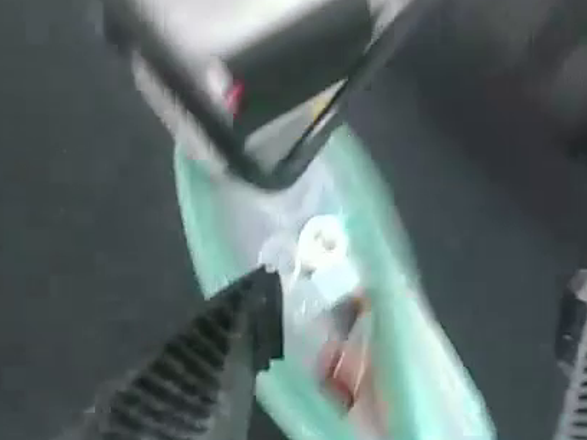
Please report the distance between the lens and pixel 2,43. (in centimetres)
38.1 cm.
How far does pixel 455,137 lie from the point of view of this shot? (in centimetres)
43.0 cm.
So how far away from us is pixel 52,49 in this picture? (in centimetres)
38.7 cm.
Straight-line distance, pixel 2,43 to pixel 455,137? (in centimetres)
27.9 cm.
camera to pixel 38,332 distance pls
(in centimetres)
29.8 cm.
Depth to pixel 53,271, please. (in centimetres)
31.5 cm.
